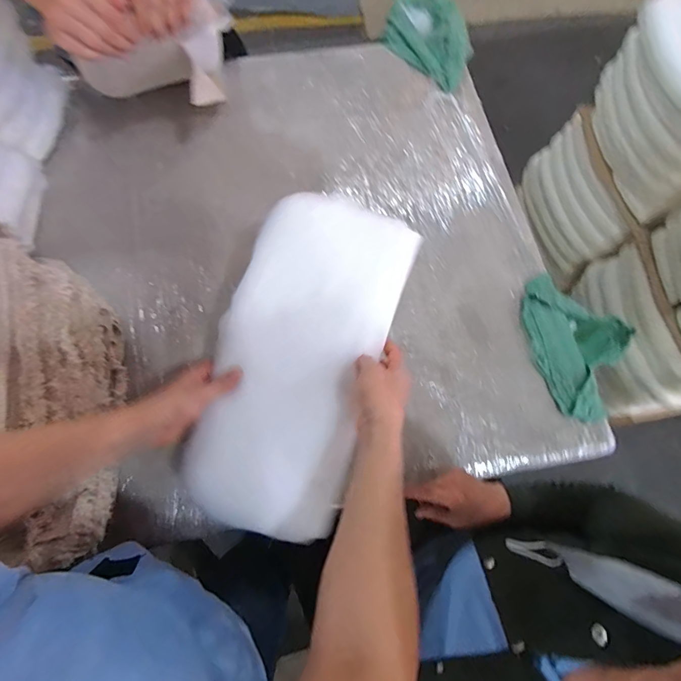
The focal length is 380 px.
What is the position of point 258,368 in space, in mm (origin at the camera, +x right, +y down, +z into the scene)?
(-114, 38, 531)

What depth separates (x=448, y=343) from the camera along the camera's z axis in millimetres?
680

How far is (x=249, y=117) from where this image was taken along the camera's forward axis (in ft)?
2.719

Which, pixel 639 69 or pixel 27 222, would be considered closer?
pixel 27 222

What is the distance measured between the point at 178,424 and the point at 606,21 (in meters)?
2.694

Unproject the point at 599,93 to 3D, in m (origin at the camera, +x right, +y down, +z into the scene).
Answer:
(0.740, -0.706, 1.087)

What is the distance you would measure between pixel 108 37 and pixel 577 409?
899mm

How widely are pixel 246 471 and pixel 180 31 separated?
628 mm

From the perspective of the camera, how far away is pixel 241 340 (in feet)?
1.750

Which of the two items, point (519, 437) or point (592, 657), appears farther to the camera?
point (519, 437)

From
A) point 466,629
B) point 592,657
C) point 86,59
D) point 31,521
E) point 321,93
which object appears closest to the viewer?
point 592,657

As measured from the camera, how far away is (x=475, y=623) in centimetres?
46.7

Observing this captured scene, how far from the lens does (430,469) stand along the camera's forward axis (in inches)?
23.84

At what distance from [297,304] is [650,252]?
1.073 m

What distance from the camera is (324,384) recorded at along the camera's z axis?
0.531 meters

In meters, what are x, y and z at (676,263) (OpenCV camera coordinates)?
(0.869, -0.199, 0.984)

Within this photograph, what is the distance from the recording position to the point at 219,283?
708 millimetres

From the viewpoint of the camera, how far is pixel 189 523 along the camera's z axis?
1.889 ft

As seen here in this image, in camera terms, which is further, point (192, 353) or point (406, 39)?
point (406, 39)

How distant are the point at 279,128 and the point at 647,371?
115.8 cm

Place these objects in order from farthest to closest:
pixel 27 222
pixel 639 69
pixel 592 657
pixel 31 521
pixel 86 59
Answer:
pixel 639 69 > pixel 27 222 > pixel 86 59 > pixel 31 521 > pixel 592 657

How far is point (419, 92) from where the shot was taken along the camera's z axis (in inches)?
33.59

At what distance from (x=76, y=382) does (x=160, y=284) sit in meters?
0.258
